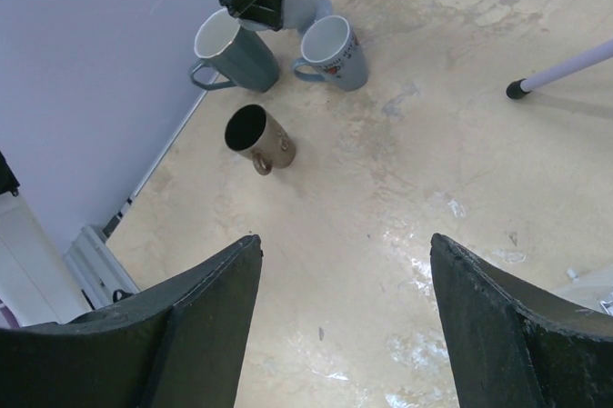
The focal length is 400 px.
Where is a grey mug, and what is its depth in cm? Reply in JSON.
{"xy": [332, 53], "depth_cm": 50.6}
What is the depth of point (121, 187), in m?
0.730
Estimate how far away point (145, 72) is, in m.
0.660
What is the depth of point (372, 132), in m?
0.516
